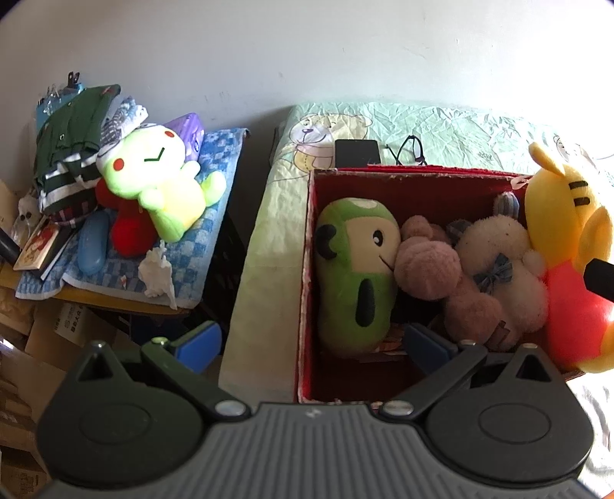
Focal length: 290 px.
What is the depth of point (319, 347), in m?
0.223
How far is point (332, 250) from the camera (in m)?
0.209
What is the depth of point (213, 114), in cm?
60.5
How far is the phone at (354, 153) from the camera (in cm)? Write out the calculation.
Physical span ≈ 7.2 cm
Edge pixels: (334, 153), (379, 153)
Span in pixels = 379 - 334 = 45 px
Distance from the camera = focal length × physical span / span in pixels = 290 × 7.2 / 45 = 46.4 cm
